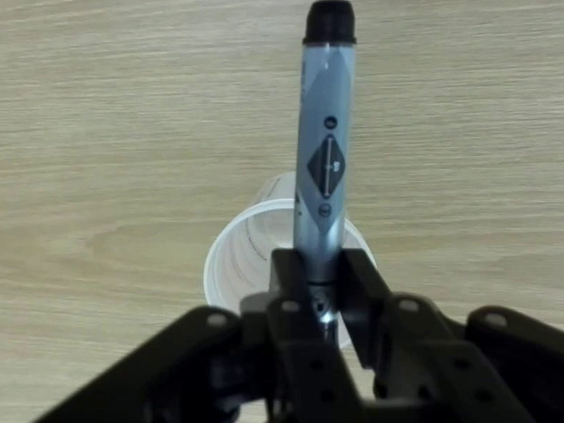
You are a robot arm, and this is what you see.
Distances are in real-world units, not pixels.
* **distance pixel (443, 362) to pixel (409, 312):** 2.8 cm
* **distance from camera to pixel (300, 363):** 9.8 cm
* **pixel (186, 320) camera depth:** 11.8 cm
